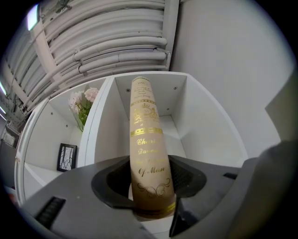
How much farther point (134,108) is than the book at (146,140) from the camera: 2 cm.
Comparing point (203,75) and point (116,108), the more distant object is point (203,75).
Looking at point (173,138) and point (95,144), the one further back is point (173,138).
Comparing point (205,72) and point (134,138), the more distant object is point (205,72).
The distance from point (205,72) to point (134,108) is 67 cm.
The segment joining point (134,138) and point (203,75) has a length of 70 cm.
